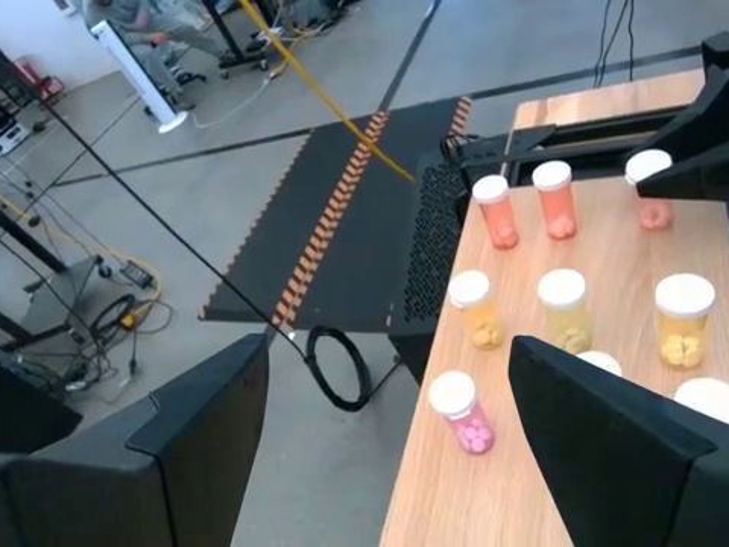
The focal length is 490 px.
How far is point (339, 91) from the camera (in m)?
3.220
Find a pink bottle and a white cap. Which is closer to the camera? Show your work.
Pink bottle: pixel (491, 198), depth ≈ 37.6 cm
White cap: pixel (684, 290), depth ≈ 25.7 cm
Depths: 25.7 < 37.6
Answer: white cap
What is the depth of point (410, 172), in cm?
228.3
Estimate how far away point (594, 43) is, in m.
2.346
